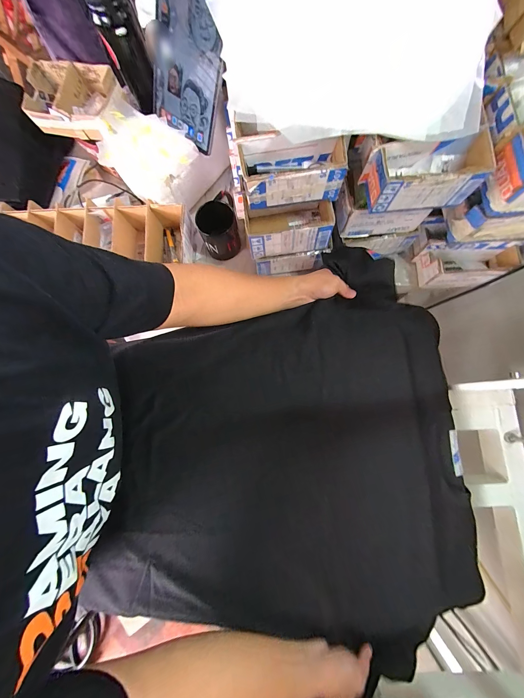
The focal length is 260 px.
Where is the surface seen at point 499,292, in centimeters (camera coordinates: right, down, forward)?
(57.3, -13.5, 62.8)

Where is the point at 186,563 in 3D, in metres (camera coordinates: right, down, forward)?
(-0.109, 0.312, 0.378)

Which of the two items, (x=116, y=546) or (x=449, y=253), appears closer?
(x=116, y=546)

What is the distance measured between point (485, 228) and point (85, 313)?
24.05 inches

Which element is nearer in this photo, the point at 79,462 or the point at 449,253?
the point at 79,462

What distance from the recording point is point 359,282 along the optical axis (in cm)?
49.4

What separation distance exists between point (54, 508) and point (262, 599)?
0.310 metres

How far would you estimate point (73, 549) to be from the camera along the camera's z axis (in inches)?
10.69

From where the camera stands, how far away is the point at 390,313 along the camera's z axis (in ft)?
1.503

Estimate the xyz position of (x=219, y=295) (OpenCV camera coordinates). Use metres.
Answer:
(-0.061, -0.077, 0.374)

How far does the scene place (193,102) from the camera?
504mm

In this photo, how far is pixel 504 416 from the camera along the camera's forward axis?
1.658 ft

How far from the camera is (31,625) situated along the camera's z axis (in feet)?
0.669

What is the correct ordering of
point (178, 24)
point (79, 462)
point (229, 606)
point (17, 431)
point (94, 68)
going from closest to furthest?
point (17, 431) < point (79, 462) < point (229, 606) < point (178, 24) < point (94, 68)

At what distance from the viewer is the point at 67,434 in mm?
247

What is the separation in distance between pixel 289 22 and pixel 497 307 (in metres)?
0.730

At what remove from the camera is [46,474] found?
22.8cm

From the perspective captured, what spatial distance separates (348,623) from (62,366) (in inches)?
20.13

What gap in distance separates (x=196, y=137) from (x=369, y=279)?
0.457 metres

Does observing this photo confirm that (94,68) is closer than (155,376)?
No

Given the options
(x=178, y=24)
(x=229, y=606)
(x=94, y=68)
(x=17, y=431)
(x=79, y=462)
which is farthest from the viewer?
(x=94, y=68)

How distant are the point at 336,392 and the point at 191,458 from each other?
0.844ft

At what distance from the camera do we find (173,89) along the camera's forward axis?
1.672ft
